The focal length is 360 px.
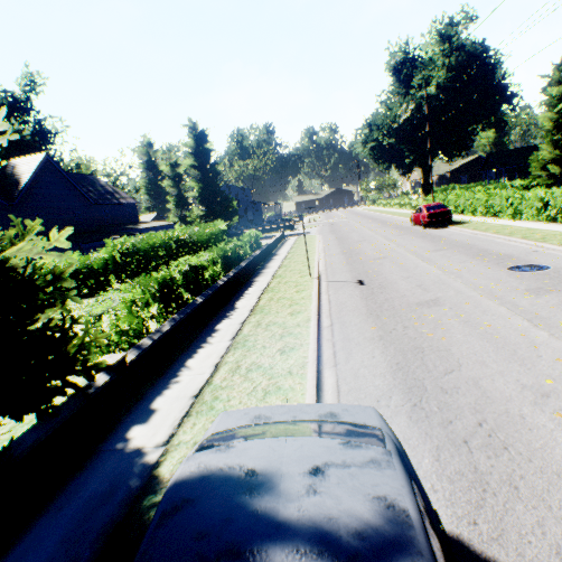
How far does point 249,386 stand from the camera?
637cm

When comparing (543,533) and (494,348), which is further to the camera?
(494,348)

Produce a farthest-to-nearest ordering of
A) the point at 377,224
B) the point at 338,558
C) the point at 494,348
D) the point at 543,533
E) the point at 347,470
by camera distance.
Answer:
the point at 377,224
the point at 494,348
the point at 543,533
the point at 347,470
the point at 338,558

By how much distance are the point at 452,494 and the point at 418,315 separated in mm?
5668

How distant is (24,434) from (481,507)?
17.4 feet

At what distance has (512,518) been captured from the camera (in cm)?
328

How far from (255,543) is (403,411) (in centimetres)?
411

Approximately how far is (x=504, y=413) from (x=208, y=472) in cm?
436

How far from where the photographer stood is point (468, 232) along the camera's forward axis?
2121 cm

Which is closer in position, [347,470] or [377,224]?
[347,470]

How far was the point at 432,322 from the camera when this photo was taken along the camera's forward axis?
825cm

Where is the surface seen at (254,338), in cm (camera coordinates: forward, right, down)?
(879, -65, 143)

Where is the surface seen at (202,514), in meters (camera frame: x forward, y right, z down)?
(1.75, -0.39, 1.16)

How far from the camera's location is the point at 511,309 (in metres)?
8.31

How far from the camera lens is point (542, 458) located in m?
3.92

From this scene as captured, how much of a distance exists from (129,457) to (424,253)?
50.0 ft

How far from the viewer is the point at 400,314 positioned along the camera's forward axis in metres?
9.20

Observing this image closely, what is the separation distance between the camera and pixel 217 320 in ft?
35.7

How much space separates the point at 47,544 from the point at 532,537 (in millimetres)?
4676

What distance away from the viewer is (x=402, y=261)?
1581 cm

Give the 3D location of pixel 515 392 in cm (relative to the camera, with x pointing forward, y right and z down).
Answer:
(516, 337, 161)

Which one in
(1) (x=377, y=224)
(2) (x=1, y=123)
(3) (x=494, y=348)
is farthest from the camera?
(1) (x=377, y=224)

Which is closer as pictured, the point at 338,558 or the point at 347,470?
the point at 338,558
